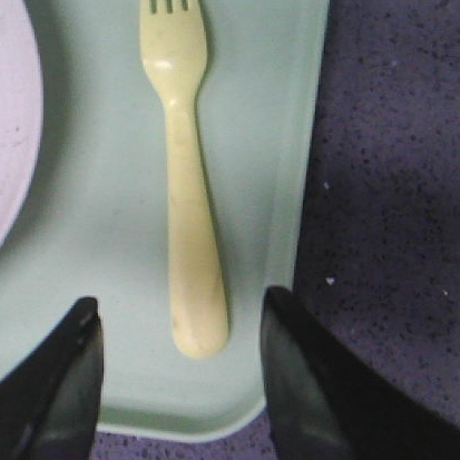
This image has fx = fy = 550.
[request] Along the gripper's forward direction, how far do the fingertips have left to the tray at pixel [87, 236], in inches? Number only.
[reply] 4.0
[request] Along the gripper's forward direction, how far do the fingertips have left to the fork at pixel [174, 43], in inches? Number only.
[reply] 4.9
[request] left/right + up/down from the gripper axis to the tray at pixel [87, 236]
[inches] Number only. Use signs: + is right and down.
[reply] [-1.6, 1.1]
